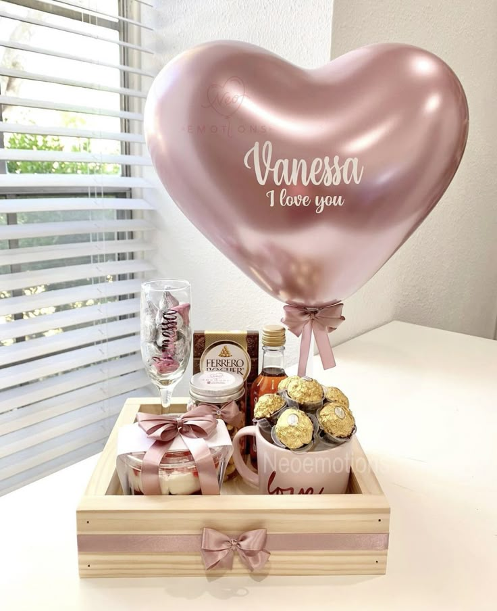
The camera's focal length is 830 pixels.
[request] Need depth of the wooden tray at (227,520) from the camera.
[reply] 76.9 centimetres.
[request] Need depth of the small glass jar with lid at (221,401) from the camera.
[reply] 87.5 centimetres.
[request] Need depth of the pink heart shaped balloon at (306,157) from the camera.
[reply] 80.9 centimetres.
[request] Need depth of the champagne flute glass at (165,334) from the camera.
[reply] 85.9 centimetres.
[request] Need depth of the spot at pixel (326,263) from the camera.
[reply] 84.7 centimetres.
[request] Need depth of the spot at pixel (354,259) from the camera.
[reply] 85.2 centimetres.
